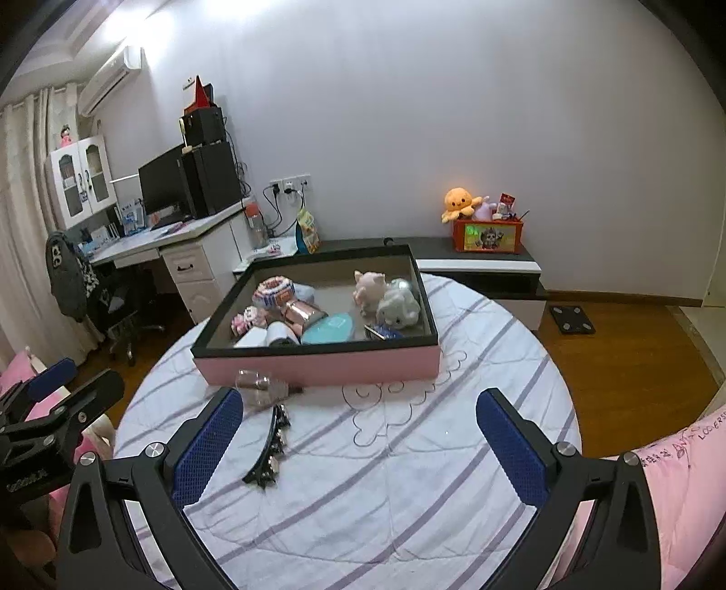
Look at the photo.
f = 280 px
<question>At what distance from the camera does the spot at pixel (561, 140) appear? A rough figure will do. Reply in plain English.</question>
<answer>The spot at pixel (561, 140) lies at roughly 94 centimeters from the camera.</answer>
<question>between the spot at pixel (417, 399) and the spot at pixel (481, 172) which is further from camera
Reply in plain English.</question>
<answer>Of the spot at pixel (417, 399) and the spot at pixel (481, 172), the one sitting further away is the spot at pixel (481, 172).</answer>
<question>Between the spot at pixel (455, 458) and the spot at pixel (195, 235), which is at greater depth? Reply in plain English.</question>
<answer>Of the two, the spot at pixel (455, 458) and the spot at pixel (195, 235), the farther is the spot at pixel (195, 235).</answer>
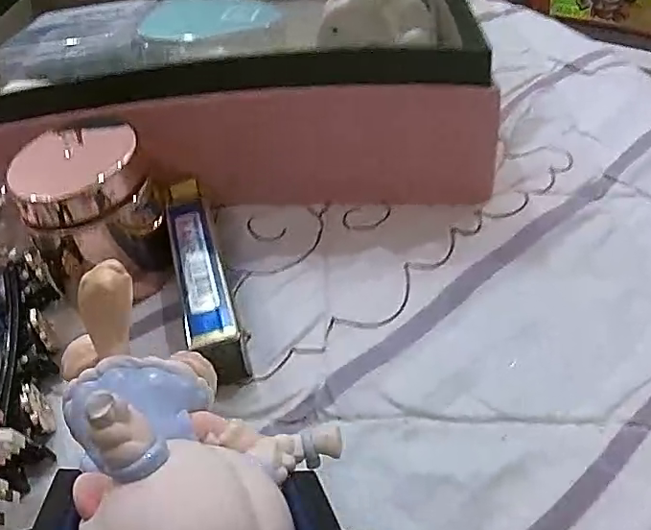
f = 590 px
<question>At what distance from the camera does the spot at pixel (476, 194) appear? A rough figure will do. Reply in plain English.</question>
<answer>The spot at pixel (476, 194) lies at roughly 21 centimeters from the camera.</answer>
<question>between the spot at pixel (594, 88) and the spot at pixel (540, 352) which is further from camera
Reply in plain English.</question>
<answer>Of the spot at pixel (594, 88) and the spot at pixel (540, 352), the one sitting further away is the spot at pixel (594, 88).</answer>
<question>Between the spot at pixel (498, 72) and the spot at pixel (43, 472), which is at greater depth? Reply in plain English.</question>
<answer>Of the two, the spot at pixel (498, 72) and the spot at pixel (43, 472), the farther is the spot at pixel (498, 72).</answer>
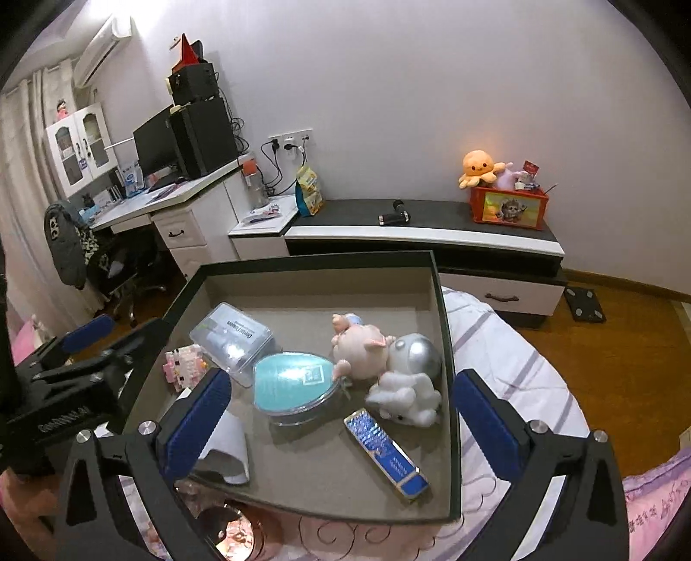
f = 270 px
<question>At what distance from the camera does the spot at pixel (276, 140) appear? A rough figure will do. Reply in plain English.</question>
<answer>The spot at pixel (276, 140) lies at roughly 115 centimeters from the camera.</answer>
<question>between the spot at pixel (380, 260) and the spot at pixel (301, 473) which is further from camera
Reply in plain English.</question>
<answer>Of the spot at pixel (380, 260) and the spot at pixel (301, 473), the one sitting further away is the spot at pixel (380, 260).</answer>
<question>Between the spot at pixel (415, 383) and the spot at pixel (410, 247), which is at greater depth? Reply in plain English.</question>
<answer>Of the two, the spot at pixel (415, 383) and the spot at pixel (410, 247), the farther is the spot at pixel (410, 247).</answer>
